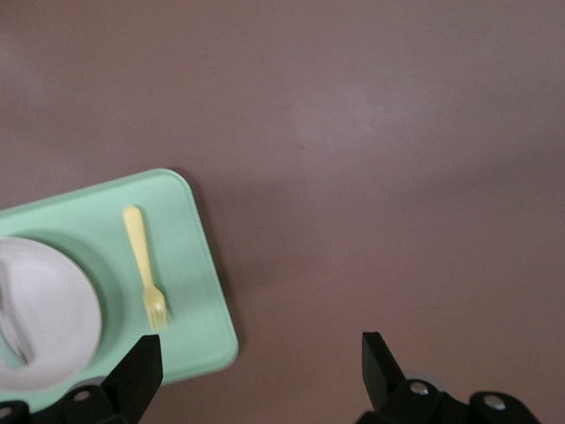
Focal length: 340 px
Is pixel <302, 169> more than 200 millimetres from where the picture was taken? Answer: yes
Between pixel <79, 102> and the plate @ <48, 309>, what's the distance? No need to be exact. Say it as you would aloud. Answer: two hundred fifty-eight millimetres
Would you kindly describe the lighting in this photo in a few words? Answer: Dim, with a faint glare
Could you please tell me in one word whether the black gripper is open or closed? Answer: Open
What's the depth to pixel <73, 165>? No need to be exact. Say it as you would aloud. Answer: four hundred five millimetres
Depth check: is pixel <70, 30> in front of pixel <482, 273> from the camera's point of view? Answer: yes
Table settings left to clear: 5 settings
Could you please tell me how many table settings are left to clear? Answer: There are 5 settings left to clear.
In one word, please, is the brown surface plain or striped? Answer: Plain
